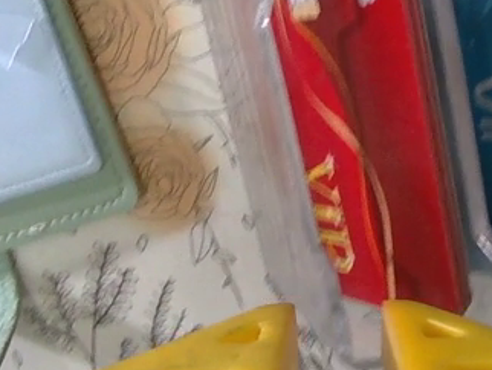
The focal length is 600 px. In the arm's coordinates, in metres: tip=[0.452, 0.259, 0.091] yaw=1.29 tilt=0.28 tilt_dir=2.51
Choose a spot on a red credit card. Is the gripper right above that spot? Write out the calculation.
Red credit card: pixel (350, 42)
Where the gripper would land: (320, 232)
Gap right in the image ≈ 0.006 m
Gap up in the image ≈ 0.042 m
Image right, in the arm's axes = (cos(yaw), sin(yaw)) = (cos(1.29), sin(1.29)) = (0.277, 0.961)
Image up, in the arm's axes = (-sin(yaw), cos(yaw)) = (-0.961, 0.277)
Move = gap right × image right + gap up × image up = 0.006 × (0.277, 0.961) + 0.042 × (-0.961, 0.277) = (-0.039, 0.017) m
New position = tip + move = (0.452, 0.259) + (-0.039, 0.017) = (0.413, 0.276) m
Distance to move = √((-0.039)² + 0.017²) = 0.043 m
Lined up (within 0.02 m)? 0.043 ≥ 0.02, so no
